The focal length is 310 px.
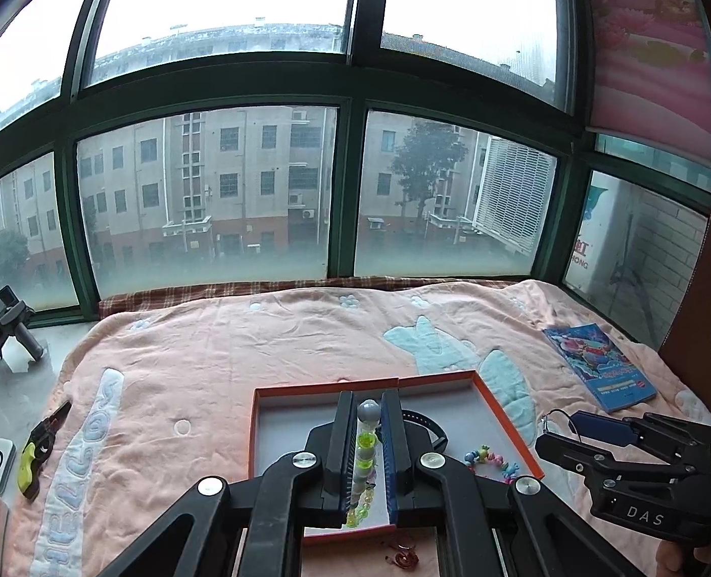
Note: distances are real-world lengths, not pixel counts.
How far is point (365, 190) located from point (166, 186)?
1.339ft

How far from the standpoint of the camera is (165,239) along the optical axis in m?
0.556

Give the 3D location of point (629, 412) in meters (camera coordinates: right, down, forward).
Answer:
(0.449, 0.191, 0.329)

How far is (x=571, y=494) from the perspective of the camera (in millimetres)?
234

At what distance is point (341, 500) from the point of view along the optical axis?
62 millimetres

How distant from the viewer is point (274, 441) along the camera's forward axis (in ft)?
1.024

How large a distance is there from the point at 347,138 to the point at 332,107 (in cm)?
7.2

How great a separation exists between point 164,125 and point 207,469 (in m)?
0.579

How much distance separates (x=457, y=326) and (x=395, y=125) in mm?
420

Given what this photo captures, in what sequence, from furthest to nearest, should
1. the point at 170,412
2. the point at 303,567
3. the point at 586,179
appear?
1. the point at 586,179
2. the point at 170,412
3. the point at 303,567

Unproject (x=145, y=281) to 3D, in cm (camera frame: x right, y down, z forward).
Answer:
(-46.5, -2.7, 57.7)

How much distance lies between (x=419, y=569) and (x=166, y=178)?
0.709m

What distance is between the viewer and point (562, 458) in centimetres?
13.2

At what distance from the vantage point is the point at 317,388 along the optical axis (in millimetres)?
367

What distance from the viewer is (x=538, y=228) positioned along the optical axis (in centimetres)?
78.2

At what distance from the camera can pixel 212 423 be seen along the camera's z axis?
32.7cm

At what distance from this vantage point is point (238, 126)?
1.644 feet

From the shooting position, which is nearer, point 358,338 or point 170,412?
point 170,412

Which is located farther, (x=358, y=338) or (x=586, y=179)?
(x=586, y=179)

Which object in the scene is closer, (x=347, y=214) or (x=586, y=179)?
(x=347, y=214)

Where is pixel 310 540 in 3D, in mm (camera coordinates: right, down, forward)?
(-42, 212, 198)

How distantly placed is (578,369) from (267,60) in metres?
0.775

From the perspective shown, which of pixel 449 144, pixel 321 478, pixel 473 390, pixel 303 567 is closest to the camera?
pixel 321 478
